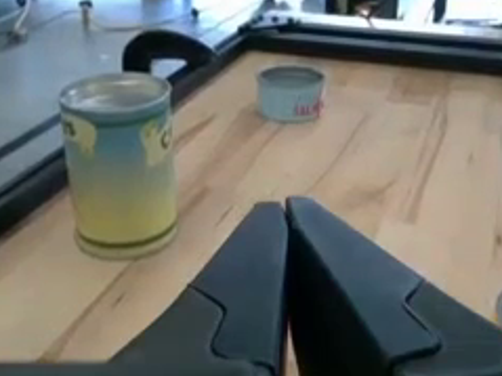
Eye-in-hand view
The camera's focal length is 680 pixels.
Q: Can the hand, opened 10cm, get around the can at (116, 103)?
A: yep
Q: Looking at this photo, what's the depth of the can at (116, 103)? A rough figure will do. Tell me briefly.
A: 40cm or so.
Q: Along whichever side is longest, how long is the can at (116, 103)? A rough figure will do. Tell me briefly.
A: Roughly 11cm.
